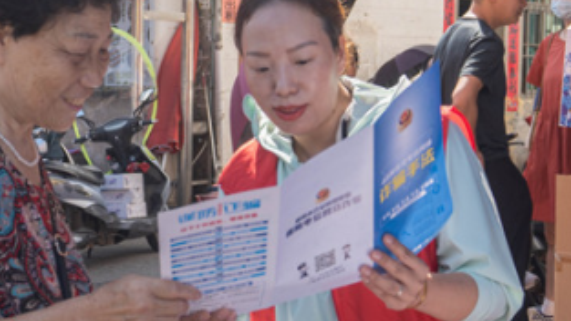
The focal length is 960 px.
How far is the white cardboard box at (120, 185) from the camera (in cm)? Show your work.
Opposite edges: (103, 179), (143, 186)
Physical size ≈ 31.9 cm
Size in the image = √((143 - 103)² + (186 - 179)²) = 41 px
Distance = focal length · physical size / size in the image = 960 · 31.9 / 41 = 746.9 cm
